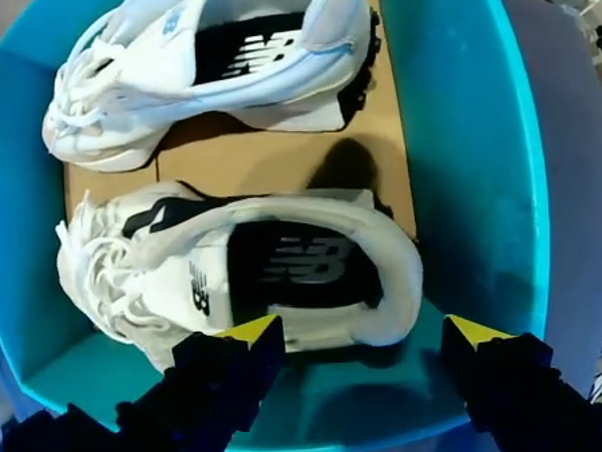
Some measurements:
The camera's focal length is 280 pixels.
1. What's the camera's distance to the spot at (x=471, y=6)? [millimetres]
75mm
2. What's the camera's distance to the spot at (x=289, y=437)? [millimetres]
99mm
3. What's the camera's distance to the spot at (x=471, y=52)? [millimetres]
89mm
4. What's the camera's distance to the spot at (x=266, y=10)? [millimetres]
146mm
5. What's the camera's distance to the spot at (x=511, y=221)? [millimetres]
88mm
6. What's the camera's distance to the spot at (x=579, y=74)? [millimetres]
175mm
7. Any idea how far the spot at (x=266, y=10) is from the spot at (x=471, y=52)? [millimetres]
133mm
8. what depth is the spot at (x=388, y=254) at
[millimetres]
100mm
